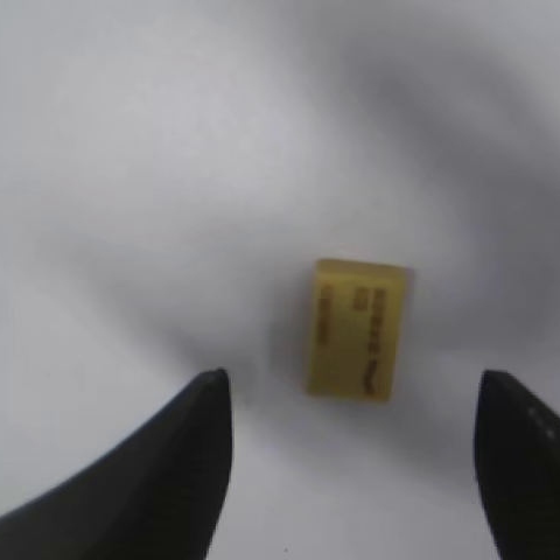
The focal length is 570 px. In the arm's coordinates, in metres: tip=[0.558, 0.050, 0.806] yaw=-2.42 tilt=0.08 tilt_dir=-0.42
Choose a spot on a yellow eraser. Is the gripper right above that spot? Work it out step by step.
Yellow eraser: at (358, 296)
Going straight down, the gripper lands at: (352, 362)
Offset right in the picture ≈ 0.002 m
Offset up in the picture ≈ 0.017 m
Picture right, in the arm's axes = (cos(yaw), sin(yaw)) = (cos(-2.42), sin(-2.42)) = (-0.751, -0.661)
Picture up, in the arm's axes = (-sin(yaw), cos(yaw)) = (0.661, -0.751)
Move = offset right × picture right + offset up × picture up = 0.002 × (-0.751, -0.661) + 0.017 × (0.661, -0.751) = (0.010, -0.014) m
Target = tip + move = (0.558, 0.050) + (0.010, -0.014) = (0.568, 0.036) m
Length of the move = √(0.010² + (-0.014)²) = 0.017 m
Lined up (within 0.02 m)? 0.017 < 0.02, so yes
